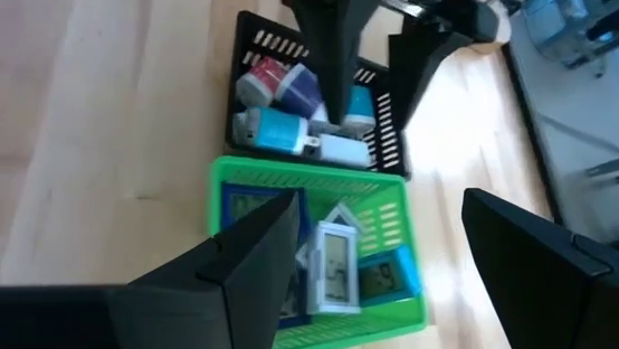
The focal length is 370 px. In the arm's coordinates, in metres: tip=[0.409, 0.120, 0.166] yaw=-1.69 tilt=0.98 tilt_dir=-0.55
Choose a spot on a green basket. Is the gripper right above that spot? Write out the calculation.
Green basket: pixel (371, 192)
Where the gripper would land: (231, 284)
Offset right in the image ≈ 0.095 m
Offset up in the image ≈ 0.075 m
Image right, in the arm's axes = (cos(yaw), sin(yaw)) = (cos(-1.69), sin(-1.69)) = (-0.119, -0.993)
Image up, in the arm's axes = (-sin(yaw), cos(yaw)) = (0.993, -0.119)
Move = offset right · image right + offset up · image up = 0.095 · (-0.119, -0.993) + 0.075 · (0.993, -0.119) = (0.063, -0.103) m
New position = tip + move = (0.409, 0.120) + (0.063, -0.103) = (0.472, 0.017) m
Distance to move = √(0.063² + (-0.103)²) = 0.121 m
Lined up (within 0.02 m)? 0.121 ≥ 0.02, so no
